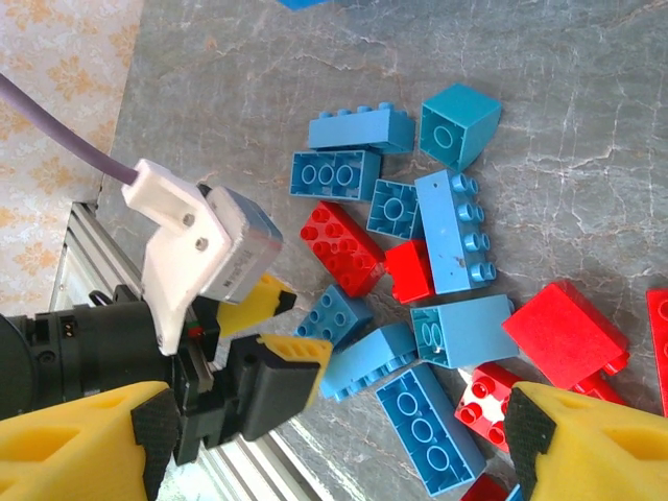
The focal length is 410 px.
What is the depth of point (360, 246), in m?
0.26
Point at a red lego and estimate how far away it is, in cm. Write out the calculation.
Pixel: (351, 256)
Edge pixels: (311, 214), (375, 284)
Size in pixels = √((375 - 311)² + (284 - 214)²) = 95 px
Physical size ≈ 6.6 cm
Distance = focal length · physical size / size in pixels = 410 · 6.6 / 95 = 28.5 cm
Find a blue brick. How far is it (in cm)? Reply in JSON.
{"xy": [449, 461], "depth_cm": 21.8}
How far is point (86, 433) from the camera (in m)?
0.07
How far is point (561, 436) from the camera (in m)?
0.07
